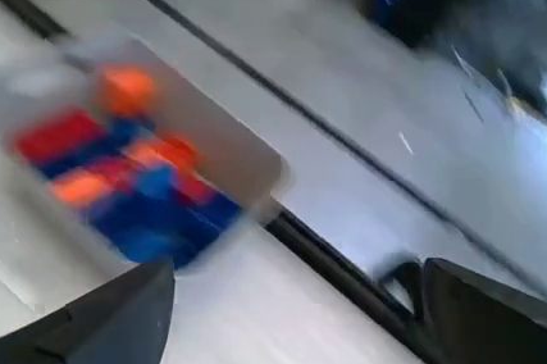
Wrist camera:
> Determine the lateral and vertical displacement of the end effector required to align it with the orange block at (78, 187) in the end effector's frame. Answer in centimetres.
In the gripper's frame, pointing the fingers straight at the orange block at (78, 187) calls for a shift of 14.4 cm to the left and 3.7 cm down.
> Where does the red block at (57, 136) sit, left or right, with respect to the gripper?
With respect to the fingers, the red block at (57, 136) is located on the left.
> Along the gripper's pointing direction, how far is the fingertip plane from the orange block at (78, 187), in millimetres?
Along the gripper's pointing direction, the orange block at (78, 187) lies ahead of the fingertips by 193 mm.
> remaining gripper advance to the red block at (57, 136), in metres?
The remaining forward travel before the fingers are even with the red block at (57, 136) is 0.237 m.
